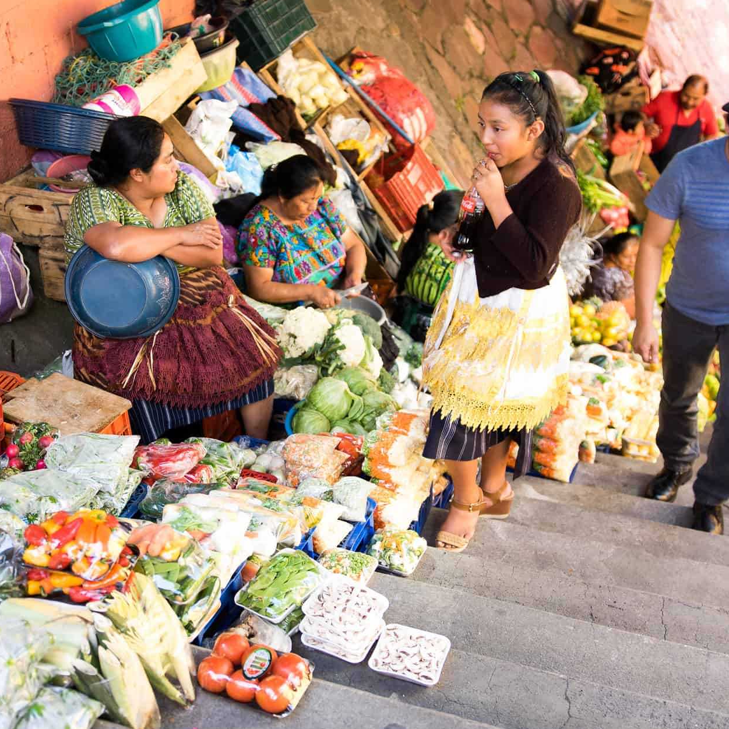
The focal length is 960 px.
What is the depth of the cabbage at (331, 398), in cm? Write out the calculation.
Edges: (309, 392), (348, 417)
Real size: about 21.6 cm
Size in pixels = sqrt((348 - 309)^2 + (417 - 392)^2) = 46 px
Distance from the camera = focal length * real size / size in pixels = 960 * 21.6 / 46 = 450.8 cm
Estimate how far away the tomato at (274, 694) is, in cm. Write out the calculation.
Edges: (274, 675), (274, 714)
Real size: about 9.4 cm
Size in pixels = 714 - 675 = 39 px
Distance from the camera = focal length * real size / size in pixels = 960 * 9.4 / 39 = 231.4 cm
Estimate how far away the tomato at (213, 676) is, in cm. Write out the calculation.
Edges: (222, 656), (206, 691)
Real size: about 9.7 cm
Size in pixels = sqrt((222 - 206)^2 + (691 - 656)^2) = 38 px
Distance from the camera = focal length * real size / size in pixels = 960 * 9.7 / 38 = 245.1 cm
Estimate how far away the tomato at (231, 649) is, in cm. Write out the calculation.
Edges: (247, 638), (232, 667)
Real size: about 8.8 cm
Size in pixels = sqrt((247 - 232)^2 + (667 - 638)^2) = 33 px
Distance from the camera = focal length * real size / size in pixels = 960 * 8.8 / 33 = 256.0 cm
